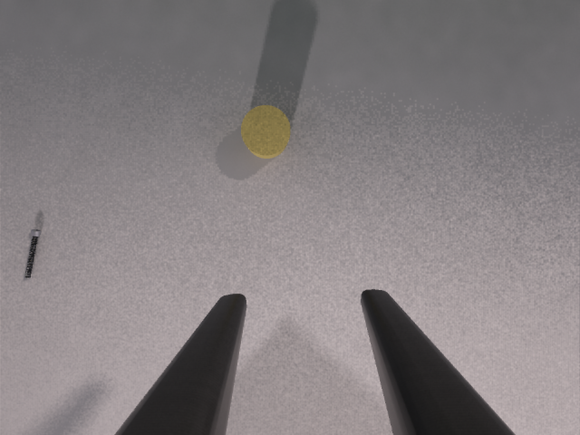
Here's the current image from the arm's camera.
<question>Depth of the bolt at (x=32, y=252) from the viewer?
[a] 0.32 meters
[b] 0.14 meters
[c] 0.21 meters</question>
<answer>c</answer>
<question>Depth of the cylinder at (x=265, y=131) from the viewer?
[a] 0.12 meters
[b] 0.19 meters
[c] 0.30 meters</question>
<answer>b</answer>
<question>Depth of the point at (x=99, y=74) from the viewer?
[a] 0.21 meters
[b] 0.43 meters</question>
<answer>a</answer>
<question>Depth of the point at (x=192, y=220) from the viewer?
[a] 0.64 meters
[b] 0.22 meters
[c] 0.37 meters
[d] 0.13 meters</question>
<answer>b</answer>
